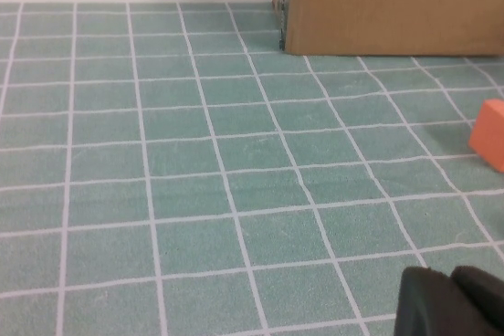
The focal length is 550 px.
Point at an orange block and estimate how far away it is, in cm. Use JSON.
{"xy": [503, 132], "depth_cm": 36.2}
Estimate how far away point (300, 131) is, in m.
0.398
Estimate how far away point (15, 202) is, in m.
0.327
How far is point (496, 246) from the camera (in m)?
0.323
